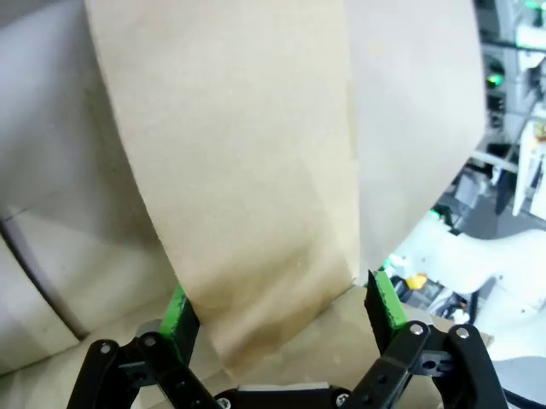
Query: Depth order question: does the surface at (x=482, y=19) come after the surface at (x=300, y=146) going away from the camera? Answer yes or no.
Result: Yes.
Query: The surface at (x=26, y=117) is less than 0.09 m from camera, true? Answer yes or no.
Result: No.
Query: Quick one: the surface at (x=391, y=163) or the surface at (x=535, y=177), which is farther out from the camera?
Result: Between the surface at (x=535, y=177) and the surface at (x=391, y=163), the one lying at greater depth is the surface at (x=535, y=177).
Query: Depth ordering question: the surface at (x=376, y=177) in front of the surface at (x=88, y=89) relative to the camera? Answer yes or no.
Result: No.
Query: How far would I have to move to get from the surface at (x=300, y=146) to the surface at (x=391, y=163) in a straight line?
Result: The direct distance between the surface at (x=300, y=146) and the surface at (x=391, y=163) works out to 0.253 m.
Query: How far off is the surface at (x=376, y=177) from the surface at (x=26, y=117)?
Result: Between the surface at (x=26, y=117) and the surface at (x=376, y=177), the distance is 0.348 m.
